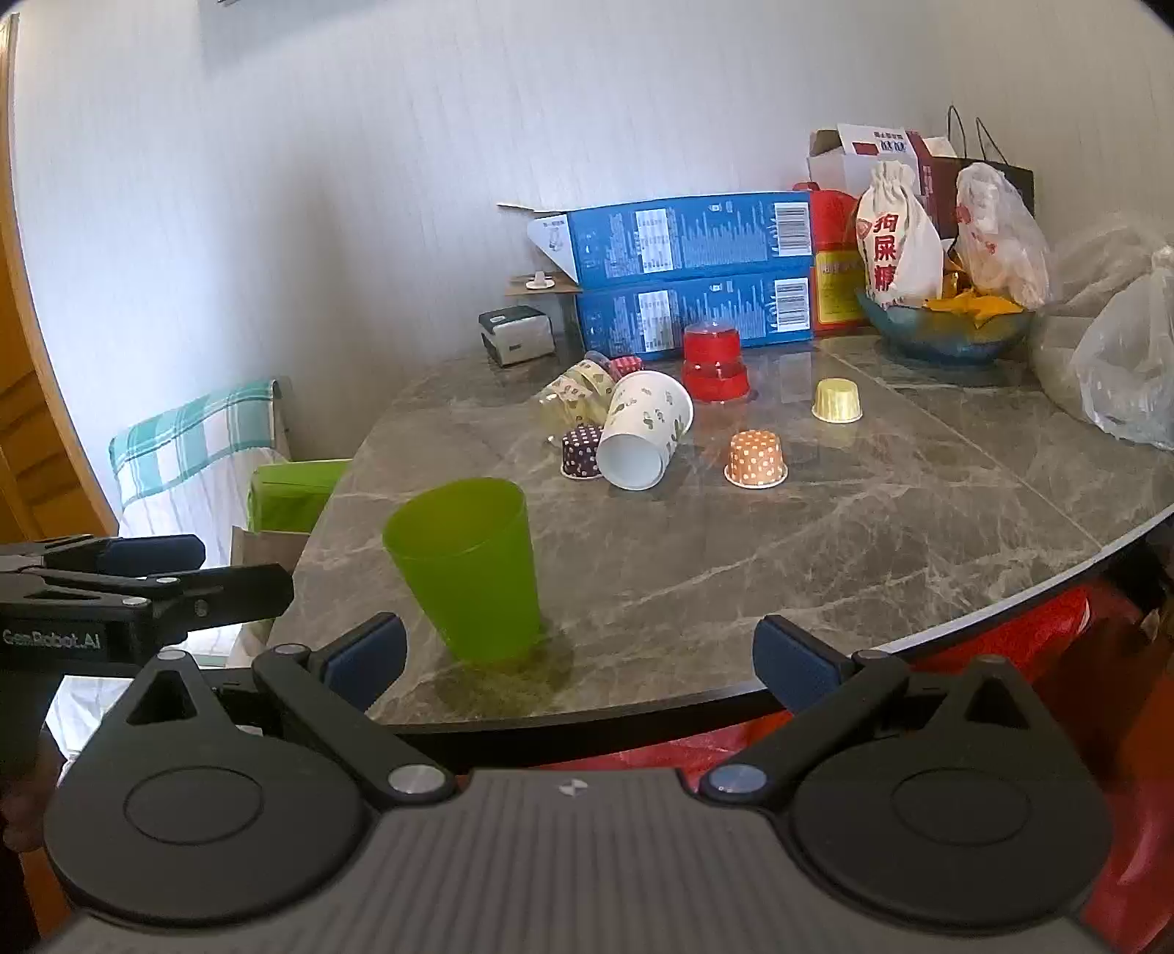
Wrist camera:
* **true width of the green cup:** 6.5 centimeters
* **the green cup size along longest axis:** 10.1 centimeters
